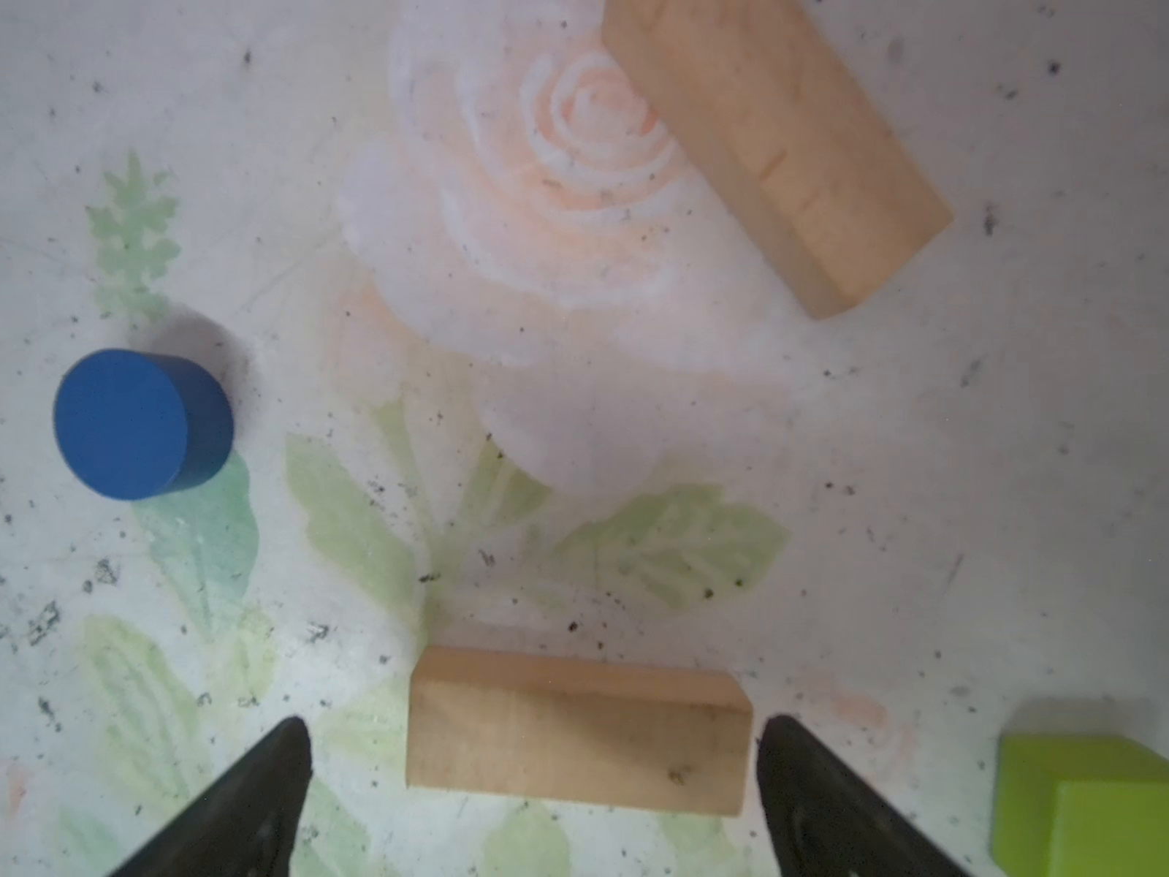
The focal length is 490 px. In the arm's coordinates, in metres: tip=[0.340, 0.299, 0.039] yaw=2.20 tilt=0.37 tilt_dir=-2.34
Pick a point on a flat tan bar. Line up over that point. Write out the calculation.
Flat tan bar: pixel (576, 732)
Where the gripper would land: (534, 705)
Error right in the picture ≈ 0.009 m
Error up in the picture ≈ -0.006 m
Picture right, in the arm's axes = (cos(yaw), sin(yaw)) = (cos(2.20), sin(2.20)) = (-0.589, 0.808)
Picture up, in the arm's axes = (-sin(yaw), cos(yaw)) = (-0.808, -0.589)
Move = error right × picture right + error up × picture up = 0.009 × (-0.589, 0.808) + (-0.006) × (-0.808, -0.589) = (0.000, 0.011) m
Target = tip + move = (0.340, 0.299) + (0.000, 0.011) = (0.340, 0.310) m
Length of the move = √(0.000² + 0.011²) = 0.011 m
Lined up before moving (within 0.02 m)? 0.011 < 0.02, so yes
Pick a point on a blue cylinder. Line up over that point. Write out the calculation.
Blue cylinder: pixel (142, 425)
Where the gripper would land: (534, 705)
Error right in the picture ≈ -0.082 m
Error up in the picture ≈ 0.057 m
Picture right, in the arm's axes = (cos(yaw), sin(yaw)) = (cos(2.20), sin(2.20)) = (-0.589, 0.808)
Picture up, in the arm's axes = (-sin(yaw), cos(yaw)) = (-0.808, -0.589)
Move = error right × picture right + error up × picture up = -0.082 × (-0.589, 0.808) + 0.057 × (-0.808, -0.589) = (0.002, -0.100) m
Target = tip + move = (0.340, 0.299) + (0.002, -0.100) = (0.342, 0.199) m
Length of the move = √(0.002² + (-0.100)²) = 0.100 m
Lined up before moving (within 0.02 m)? 0.100 ≥ 0.02, so no
